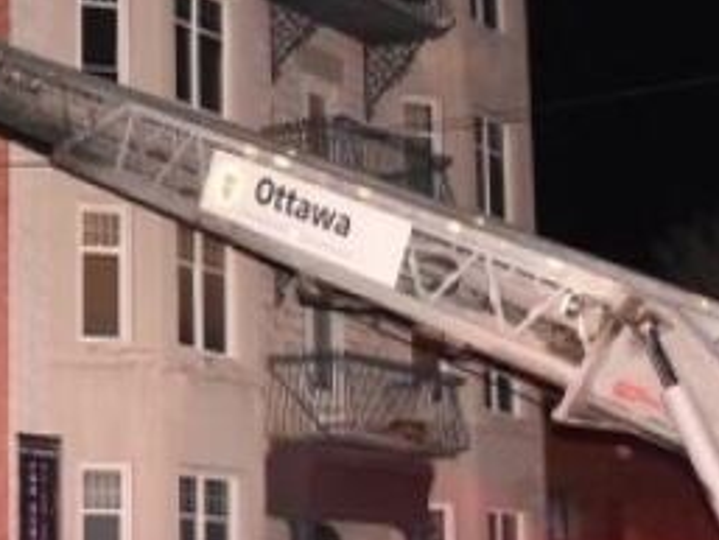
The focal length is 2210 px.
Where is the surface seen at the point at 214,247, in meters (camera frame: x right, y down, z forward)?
(-1.69, -0.26, 25.75)

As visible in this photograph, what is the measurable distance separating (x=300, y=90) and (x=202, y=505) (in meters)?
5.91

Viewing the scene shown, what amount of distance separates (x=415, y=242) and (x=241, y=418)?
8869 millimetres

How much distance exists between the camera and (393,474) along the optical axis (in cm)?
2781

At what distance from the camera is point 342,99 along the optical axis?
28.9m

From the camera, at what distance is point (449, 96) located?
3095cm

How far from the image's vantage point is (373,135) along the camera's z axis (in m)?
27.3

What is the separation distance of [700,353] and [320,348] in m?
12.2

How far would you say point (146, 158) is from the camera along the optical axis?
1911cm

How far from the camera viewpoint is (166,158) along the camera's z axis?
19.0 metres

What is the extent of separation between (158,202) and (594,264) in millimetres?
4551

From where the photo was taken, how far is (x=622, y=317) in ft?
51.0

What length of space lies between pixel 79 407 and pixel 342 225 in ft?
24.5

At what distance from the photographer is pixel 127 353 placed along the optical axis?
24117 millimetres

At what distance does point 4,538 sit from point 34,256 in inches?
122

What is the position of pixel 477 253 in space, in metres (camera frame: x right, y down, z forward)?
(0.86, -0.13, 16.55)

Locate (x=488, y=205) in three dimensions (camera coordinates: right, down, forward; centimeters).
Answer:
(181, -91, 3173)

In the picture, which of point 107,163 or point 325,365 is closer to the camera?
point 107,163

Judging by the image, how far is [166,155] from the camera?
19030mm
